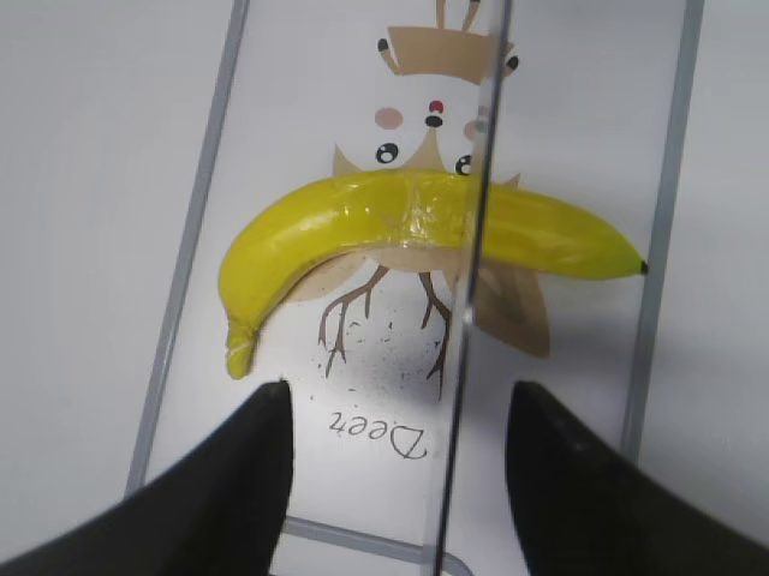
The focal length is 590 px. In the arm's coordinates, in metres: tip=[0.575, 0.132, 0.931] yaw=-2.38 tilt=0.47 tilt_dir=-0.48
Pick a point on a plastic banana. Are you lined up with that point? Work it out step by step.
Plastic banana: pixel (382, 209)
Where the gripper would land: (447, 371)
Error right in the picture ≈ -0.026 m
Error up in the picture ≈ 0.070 m
Picture right, in the arm's axes = (cos(yaw), sin(yaw)) = (cos(-2.38), sin(-2.38)) = (-0.724, -0.690)
Picture up, in the arm's axes = (-sin(yaw), cos(yaw)) = (0.690, -0.724)
Move = error right × picture right + error up × picture up = -0.026 × (-0.724, -0.690) + 0.070 × (0.690, -0.724) = (0.067, -0.033) m
Target = tip + move = (0.575, 0.132) + (0.067, -0.033) = (0.642, 0.099) m
Distance to move = √(0.067² + (-0.033)²) = 0.075 m
Lined up (within 0.02 m)? 0.075 ≥ 0.02, so no
